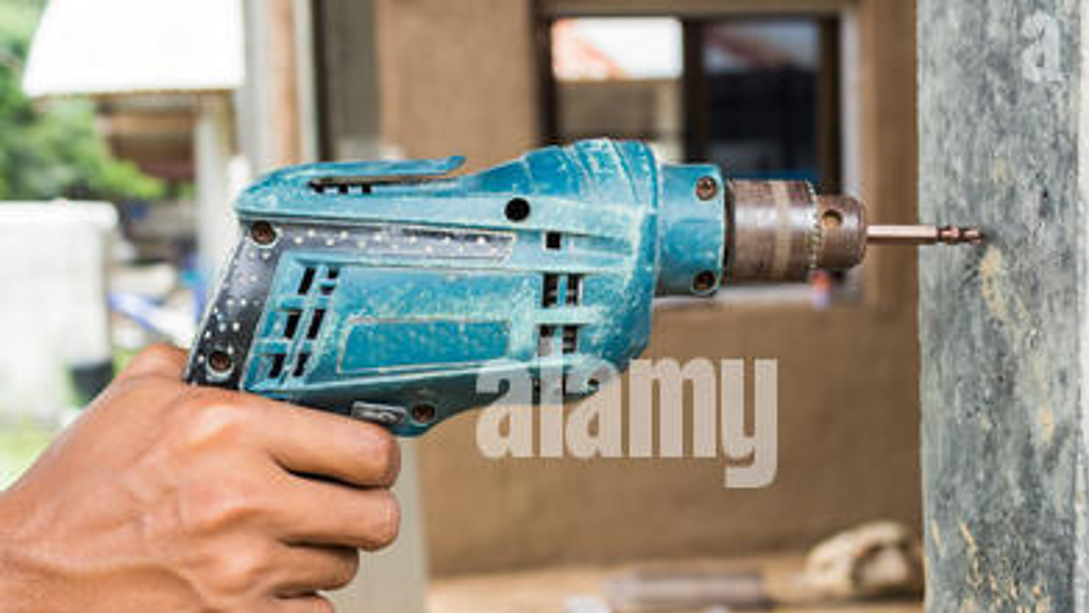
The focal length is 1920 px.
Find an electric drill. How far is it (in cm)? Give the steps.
Location: (480, 296)
Endpoints: (190, 380), (976, 229)
Span in pixels = √((976 − 190)² + (380 − 229)²) = 800 px
Physical span ≈ 27.2 cm
Distance from the camera = focal length × physical span ÷ span in pixels = 1920 × 27.2 ÷ 800 = 65.3 cm
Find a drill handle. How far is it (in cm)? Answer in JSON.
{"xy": [226, 371], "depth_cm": 66.2}
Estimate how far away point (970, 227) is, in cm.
65.1
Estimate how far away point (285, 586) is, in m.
0.655
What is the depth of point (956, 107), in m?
0.657
